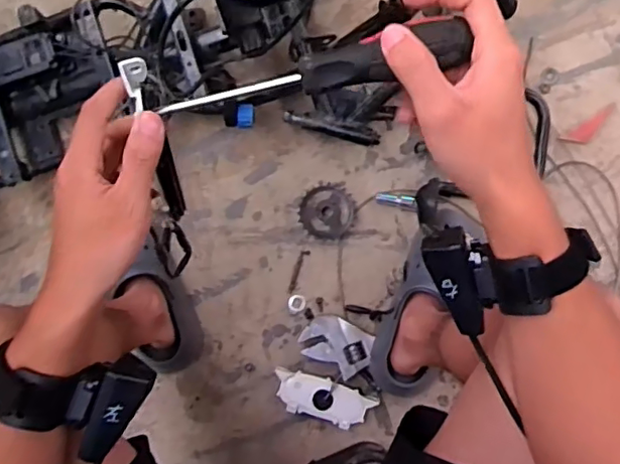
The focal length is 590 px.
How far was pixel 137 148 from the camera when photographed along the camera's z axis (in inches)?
14.58

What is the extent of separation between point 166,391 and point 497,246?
636mm

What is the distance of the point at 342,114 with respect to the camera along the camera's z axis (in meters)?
0.849

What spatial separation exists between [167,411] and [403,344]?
1.150 ft

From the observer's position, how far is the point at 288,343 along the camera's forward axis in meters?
0.859

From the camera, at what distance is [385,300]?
0.859 m

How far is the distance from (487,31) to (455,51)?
21 mm

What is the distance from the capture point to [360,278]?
0.866 m

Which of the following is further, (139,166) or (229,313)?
(229,313)

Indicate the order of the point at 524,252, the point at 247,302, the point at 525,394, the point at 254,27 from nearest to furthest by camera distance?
1. the point at 524,252
2. the point at 525,394
3. the point at 254,27
4. the point at 247,302

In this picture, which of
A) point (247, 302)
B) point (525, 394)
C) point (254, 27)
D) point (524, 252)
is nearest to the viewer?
point (524, 252)

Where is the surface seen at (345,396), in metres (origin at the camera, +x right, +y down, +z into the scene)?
(0.051, 0.233, 0.845)

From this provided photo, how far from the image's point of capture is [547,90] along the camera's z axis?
0.903 metres

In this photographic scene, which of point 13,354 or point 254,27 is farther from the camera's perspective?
point 254,27

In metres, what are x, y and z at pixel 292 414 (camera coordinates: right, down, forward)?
(-0.024, 0.256, 0.840)

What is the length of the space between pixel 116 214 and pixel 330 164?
541 mm

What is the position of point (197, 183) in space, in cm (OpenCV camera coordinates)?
(-16.9, -7.3, 89.0)

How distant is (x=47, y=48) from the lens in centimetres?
82.1

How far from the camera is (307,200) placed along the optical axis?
0.867 metres

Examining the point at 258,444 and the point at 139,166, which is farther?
the point at 258,444

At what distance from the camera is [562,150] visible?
0.891 metres

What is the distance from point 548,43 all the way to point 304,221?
0.477 meters

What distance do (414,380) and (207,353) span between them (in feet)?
0.972
